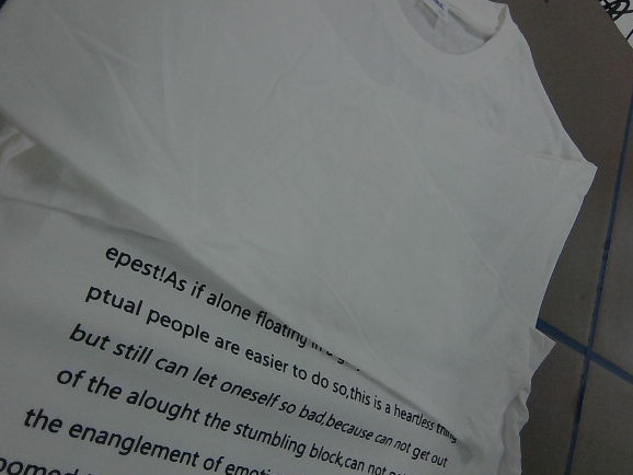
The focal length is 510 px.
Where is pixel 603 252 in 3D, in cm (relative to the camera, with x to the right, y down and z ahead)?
(33.3, 1.7, 59.7)

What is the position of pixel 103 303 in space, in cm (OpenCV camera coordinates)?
(-11.0, 3.4, 26.1)

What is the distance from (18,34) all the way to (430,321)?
33.2 cm

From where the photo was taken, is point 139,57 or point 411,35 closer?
point 139,57

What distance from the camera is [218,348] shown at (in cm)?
30.0

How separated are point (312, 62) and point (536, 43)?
0.977 feet

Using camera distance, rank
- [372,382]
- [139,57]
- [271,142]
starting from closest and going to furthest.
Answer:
[139,57] → [271,142] → [372,382]

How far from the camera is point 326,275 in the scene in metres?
0.348

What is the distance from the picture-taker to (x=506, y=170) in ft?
1.570

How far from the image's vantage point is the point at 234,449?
1.001 ft

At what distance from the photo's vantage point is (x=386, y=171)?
38.6 centimetres

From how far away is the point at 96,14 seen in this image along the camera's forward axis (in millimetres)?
264

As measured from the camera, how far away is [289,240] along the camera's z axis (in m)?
0.331

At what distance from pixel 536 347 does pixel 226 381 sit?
31.7 centimetres

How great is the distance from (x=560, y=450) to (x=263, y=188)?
42.9 centimetres

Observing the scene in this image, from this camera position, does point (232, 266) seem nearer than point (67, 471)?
No

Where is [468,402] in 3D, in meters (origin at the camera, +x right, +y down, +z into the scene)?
(0.126, 0.138, 0.429)

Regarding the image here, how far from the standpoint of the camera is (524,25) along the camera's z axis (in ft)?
1.676

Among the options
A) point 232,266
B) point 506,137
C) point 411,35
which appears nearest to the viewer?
point 232,266

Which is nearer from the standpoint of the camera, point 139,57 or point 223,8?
point 139,57

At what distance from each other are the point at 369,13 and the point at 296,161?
0.137m

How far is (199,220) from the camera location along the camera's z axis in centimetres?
29.3

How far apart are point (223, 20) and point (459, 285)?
27.6 centimetres
